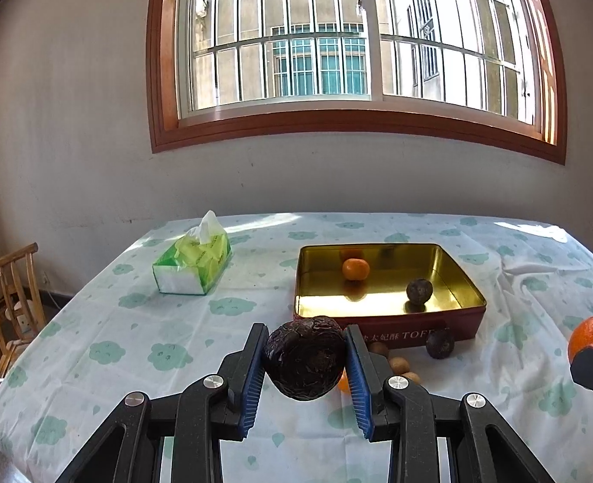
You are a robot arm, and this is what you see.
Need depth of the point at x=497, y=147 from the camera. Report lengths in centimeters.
65.2 cm
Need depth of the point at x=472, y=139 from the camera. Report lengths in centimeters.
65.8 cm
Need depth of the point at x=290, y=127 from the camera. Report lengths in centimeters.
73.7 cm
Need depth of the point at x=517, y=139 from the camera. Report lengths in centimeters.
61.6 cm
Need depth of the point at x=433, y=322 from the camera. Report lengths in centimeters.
25.7 cm
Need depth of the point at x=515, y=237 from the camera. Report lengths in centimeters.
52.9 cm
